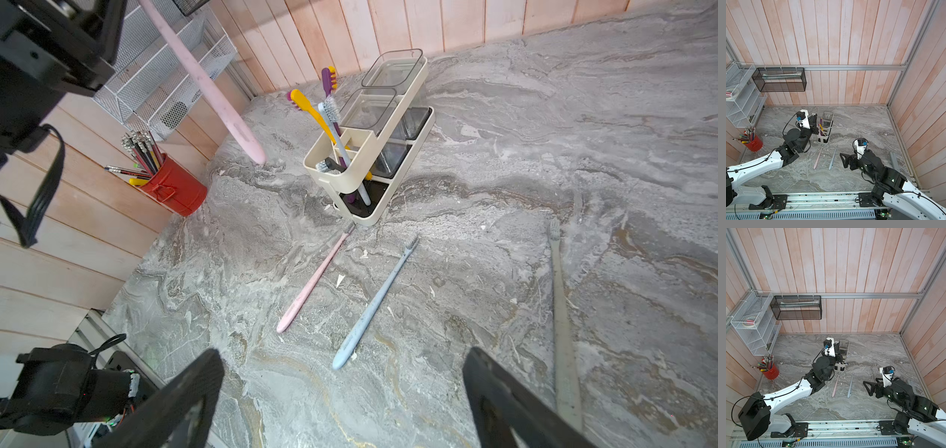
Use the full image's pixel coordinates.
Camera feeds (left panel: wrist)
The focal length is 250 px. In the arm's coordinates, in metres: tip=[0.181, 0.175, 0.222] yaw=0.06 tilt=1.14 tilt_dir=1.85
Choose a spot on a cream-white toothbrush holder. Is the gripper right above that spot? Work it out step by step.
Cream-white toothbrush holder: pixel (373, 155)
Where the gripper would land: (436, 397)
Offset right in the picture ≈ -0.015 m
Offset up in the picture ≈ 0.243 m
Picture right, in the arm's axes = (cos(yaw), sin(yaw)) = (cos(0.06), sin(0.06)) = (0.998, 0.060)
Picture up, in the arm's axes = (-sin(yaw), cos(yaw)) = (-0.060, 0.998)
Move = offset right × picture right + offset up × picture up = -0.015 × (0.998, 0.060) + 0.243 × (-0.060, 0.998) = (-0.030, 0.242) m
New position = tip + move = (0.181, 0.175) + (-0.030, 0.242) = (0.151, 0.417) m
Distance to move = √((-0.030)² + 0.242²) = 0.244 m
Lined up (within 0.02 m)? 0.244 ≥ 0.02, so no
